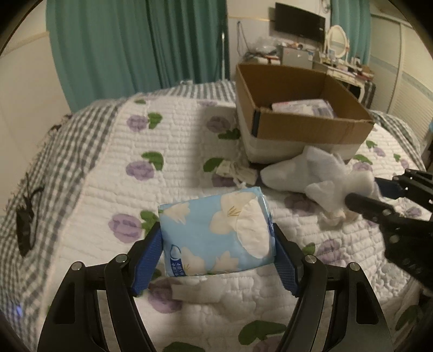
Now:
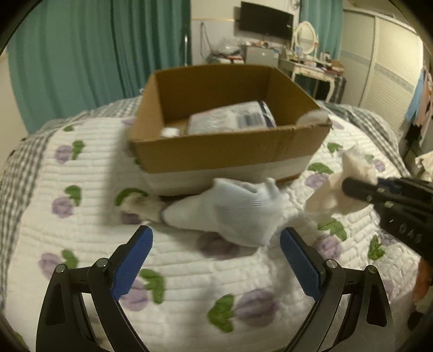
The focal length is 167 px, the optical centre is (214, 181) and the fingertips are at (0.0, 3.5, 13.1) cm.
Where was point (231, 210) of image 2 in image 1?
[320, 174]
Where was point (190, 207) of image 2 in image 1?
[285, 170]
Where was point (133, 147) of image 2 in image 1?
[258, 115]
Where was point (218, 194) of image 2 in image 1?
[310, 159]
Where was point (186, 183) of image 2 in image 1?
[276, 152]
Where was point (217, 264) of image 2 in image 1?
[300, 220]
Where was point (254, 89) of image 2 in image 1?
[313, 90]
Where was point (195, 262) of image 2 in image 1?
[285, 217]
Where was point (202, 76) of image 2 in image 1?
[273, 73]
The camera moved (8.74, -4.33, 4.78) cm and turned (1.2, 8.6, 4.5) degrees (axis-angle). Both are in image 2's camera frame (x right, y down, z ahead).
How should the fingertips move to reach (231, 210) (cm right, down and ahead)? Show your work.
Same point in image 1: (320, 174)
Lens distortion: too large to triangulate
Depth ≈ 15.1 cm
Right of the camera = (x − centre x) × depth / focal length = (231 − 214) × 15.1 / 167 = 1.5 cm
Down from the camera = (y − centre y) × depth / focal length = (210 − 181) × 15.1 / 167 = 2.6 cm
From the fingertips = (right, down, depth) − fingertips = (1.5, 2.6, 15.1) − (0.0, 3.5, 13.1) = (1.5, -0.9, 2.0) cm
Would closing now pinch that exact spot? no
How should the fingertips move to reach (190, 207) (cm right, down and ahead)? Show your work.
Same point in image 1: (285, 170)
Lens distortion: too large to triangulate
Depth ≈ 17.4 cm
Right of the camera = (x − centre x) × depth / focal length = (190 − 214) × 17.4 / 167 = -2.5 cm
Down from the camera = (y − centre y) × depth / focal length = (207 − 181) × 17.4 / 167 = 2.7 cm
From the fingertips = (right, down, depth) − fingertips = (-2.5, 2.7, 17.4) − (0.0, 3.5, 13.1) = (-2.5, -0.8, 4.3) cm
Would closing now pinch that exact spot? no
